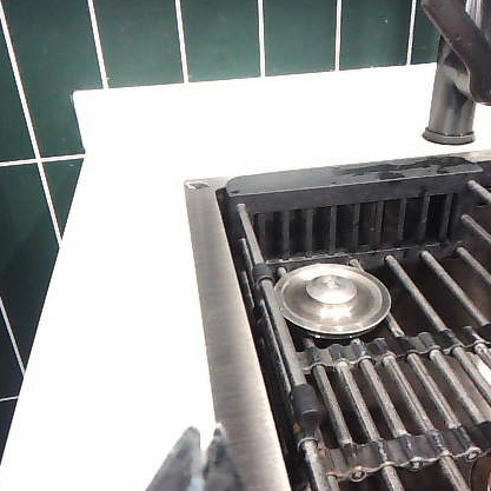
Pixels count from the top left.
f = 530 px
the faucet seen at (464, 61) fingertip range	40.9 cm.
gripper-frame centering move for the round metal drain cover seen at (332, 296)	Right: 6.2 cm, down: 14.8 cm.
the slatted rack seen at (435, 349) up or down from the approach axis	Down.
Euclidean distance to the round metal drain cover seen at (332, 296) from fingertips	30.0 cm.
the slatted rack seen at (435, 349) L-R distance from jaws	Right: 12.7 cm.
